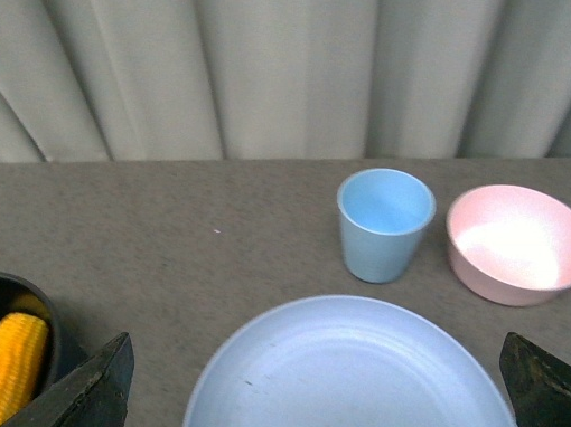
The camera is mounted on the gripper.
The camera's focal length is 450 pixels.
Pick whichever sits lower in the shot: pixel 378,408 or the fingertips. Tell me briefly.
Pixel 378,408 is lower in the shot.
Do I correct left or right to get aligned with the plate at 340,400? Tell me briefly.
My answer: right.
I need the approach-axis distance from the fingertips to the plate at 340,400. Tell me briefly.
156 mm.
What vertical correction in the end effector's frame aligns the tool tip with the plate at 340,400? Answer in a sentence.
Shift 201 mm down.
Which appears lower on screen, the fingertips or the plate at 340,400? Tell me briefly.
The plate at 340,400 is lower in the photo.
